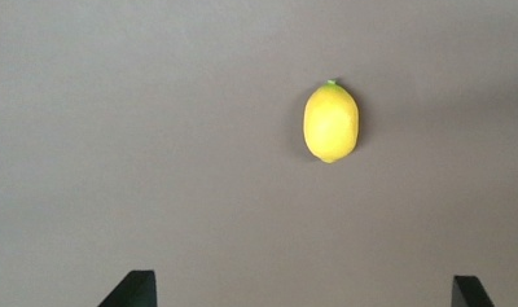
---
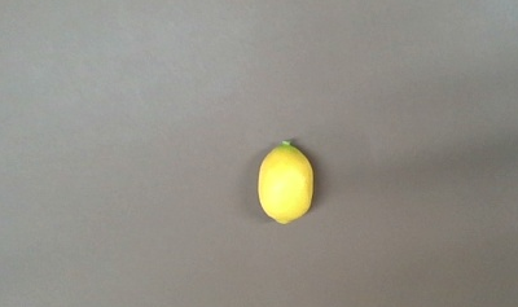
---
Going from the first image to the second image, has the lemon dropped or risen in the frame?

dropped

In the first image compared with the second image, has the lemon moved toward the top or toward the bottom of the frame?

toward the top

